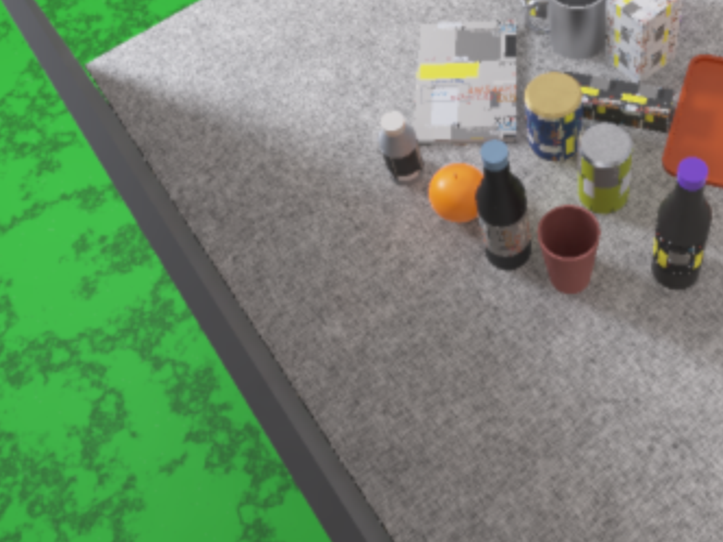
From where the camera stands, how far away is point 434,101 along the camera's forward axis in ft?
4.332

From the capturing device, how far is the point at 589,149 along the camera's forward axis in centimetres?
111.0

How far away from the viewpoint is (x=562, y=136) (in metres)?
1.194

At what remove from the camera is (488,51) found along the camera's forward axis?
1342mm

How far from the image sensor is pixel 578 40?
1.282m

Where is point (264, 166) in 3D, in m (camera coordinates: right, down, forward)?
(-0.133, -0.149, 1.343)

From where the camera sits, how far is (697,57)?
4.163 ft

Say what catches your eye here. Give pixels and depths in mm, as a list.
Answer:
- box (643, 27): 1171 mm
- can (604, 168): 1101 mm

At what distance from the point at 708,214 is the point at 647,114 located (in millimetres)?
251

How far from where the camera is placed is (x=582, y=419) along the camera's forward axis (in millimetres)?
1096

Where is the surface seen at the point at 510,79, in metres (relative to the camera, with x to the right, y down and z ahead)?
(0.212, -0.272, 1.312)

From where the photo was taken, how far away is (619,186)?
1.142 meters

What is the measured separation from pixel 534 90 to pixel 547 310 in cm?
27.9
